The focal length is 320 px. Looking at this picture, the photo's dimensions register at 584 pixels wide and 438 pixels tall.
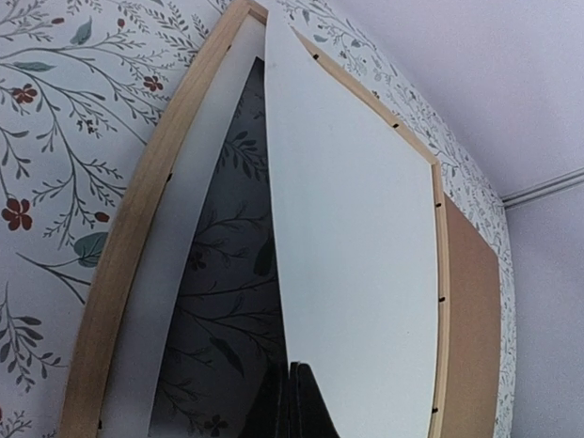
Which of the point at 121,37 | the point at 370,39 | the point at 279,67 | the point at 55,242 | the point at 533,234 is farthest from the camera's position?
the point at 533,234

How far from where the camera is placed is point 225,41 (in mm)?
218

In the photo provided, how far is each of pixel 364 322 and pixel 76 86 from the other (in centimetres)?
26.8

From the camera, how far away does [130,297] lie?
0.138 m

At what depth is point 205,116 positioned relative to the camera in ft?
0.646

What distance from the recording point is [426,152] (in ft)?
1.299

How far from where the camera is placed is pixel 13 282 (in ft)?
0.381

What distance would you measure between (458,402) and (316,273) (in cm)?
32.3

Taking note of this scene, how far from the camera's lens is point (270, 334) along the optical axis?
205 mm

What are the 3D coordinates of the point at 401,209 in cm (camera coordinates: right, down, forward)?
(11.4, -1.0, 32.3)

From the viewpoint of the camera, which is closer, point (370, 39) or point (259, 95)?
point (259, 95)

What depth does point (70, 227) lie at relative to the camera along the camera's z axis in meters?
0.143

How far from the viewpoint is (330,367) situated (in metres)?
0.207

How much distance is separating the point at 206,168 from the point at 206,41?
0.102 m

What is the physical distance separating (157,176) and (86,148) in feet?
0.172

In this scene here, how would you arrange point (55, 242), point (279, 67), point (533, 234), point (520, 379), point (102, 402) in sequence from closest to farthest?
point (102, 402), point (55, 242), point (279, 67), point (520, 379), point (533, 234)

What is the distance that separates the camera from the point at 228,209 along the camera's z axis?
21.2cm

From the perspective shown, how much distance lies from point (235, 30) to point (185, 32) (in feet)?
0.140

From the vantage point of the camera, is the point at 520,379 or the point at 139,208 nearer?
the point at 139,208

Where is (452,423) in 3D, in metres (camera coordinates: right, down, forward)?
(0.213, 0.270, 0.328)

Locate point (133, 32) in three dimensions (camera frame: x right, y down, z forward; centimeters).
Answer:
(-12.1, -14.2, 19.5)

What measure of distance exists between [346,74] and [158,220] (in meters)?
0.259

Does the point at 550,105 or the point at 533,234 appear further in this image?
the point at 533,234
